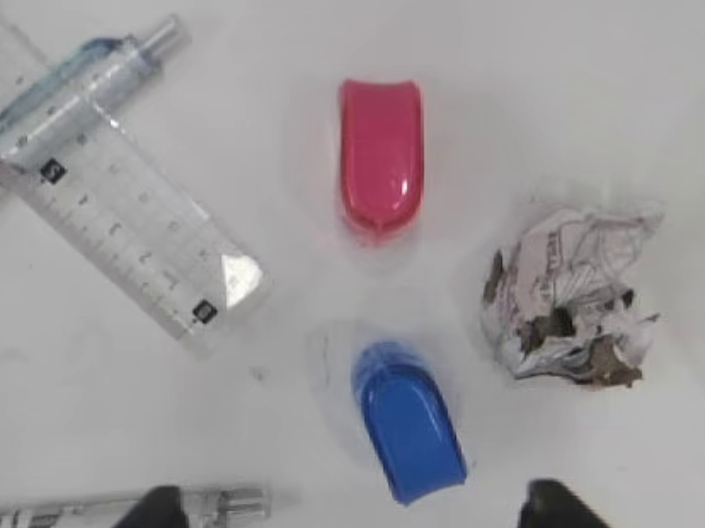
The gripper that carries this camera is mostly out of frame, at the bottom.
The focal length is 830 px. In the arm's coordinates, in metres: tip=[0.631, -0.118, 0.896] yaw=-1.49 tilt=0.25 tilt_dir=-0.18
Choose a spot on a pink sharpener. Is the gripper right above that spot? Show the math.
Pink sharpener: pixel (378, 154)
Where the gripper would land: (317, 356)
Gap right in the picture ~ 0.013 m
Gap up in the picture ~ 0.052 m
Picture right, in the arm's axes = (cos(yaw), sin(yaw)) = (cos(-1.49), sin(-1.49)) = (0.081, -0.997)
Picture up, in the arm's axes = (-sin(yaw), cos(yaw)) = (0.997, 0.081)
Move = gap right * picture right + gap up * picture up = 0.013 * (0.081, -0.997) + 0.052 * (0.997, 0.081) = (0.053, -0.009) m
Goal = tip + move = (0.631, -0.118) + (0.053, -0.009) = (0.684, -0.127) m
Length of the move = sqrt(0.053**2 + (-0.009)**2) = 0.054 m
Lined up (within 0.02 m)? 0.054 >= 0.02, so no
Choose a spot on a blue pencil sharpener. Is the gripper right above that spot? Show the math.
Blue pencil sharpener: pixel (407, 423)
Where the gripper would land: (317, 356)
Gap right in the picture ~ 0.019 m
Gap up in the picture ~ -0.008 m
Picture right, in the arm's axes = (cos(yaw), sin(yaw)) = (cos(-1.49), sin(-1.49)) = (0.081, -0.997)
Picture up, in the arm's axes = (-sin(yaw), cos(yaw)) = (0.997, 0.081)
Move = gap right * picture right + gap up * picture up = 0.019 * (0.081, -0.997) + (-0.008) * (0.997, 0.081) = (-0.006, -0.020) m
Goal = tip + move = (0.631, -0.118) + (-0.006, -0.020) = (0.625, -0.138) m
Length of the move = sqrt((-0.006)**2 + (-0.020)**2) = 0.021 m
Lined up (within 0.02 m)? 0.021 >= 0.02, so no
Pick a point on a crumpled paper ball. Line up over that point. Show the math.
Crumpled paper ball: pixel (569, 292)
Where the gripper would land: (317, 356)
Gap right in the picture ~ 0.057 m
Gap up in the picture ~ 0.021 m
Picture right, in the arm's axes = (cos(yaw), sin(yaw)) = (cos(-1.49), sin(-1.49)) = (0.081, -0.997)
Picture up, in the arm's axes = (-sin(yaw), cos(yaw)) = (0.997, 0.081)
Move = gap right * picture right + gap up * picture up = 0.057 * (0.081, -0.997) + 0.021 * (0.997, 0.081) = (0.026, -0.055) m
Goal = tip + move = (0.631, -0.118) + (0.026, -0.055) = (0.657, -0.173) m
Length of the move = sqrt(0.026**2 + (-0.055)**2) = 0.061 m
Lined up already (within 0.02 m)? 0.061 >= 0.02, so no
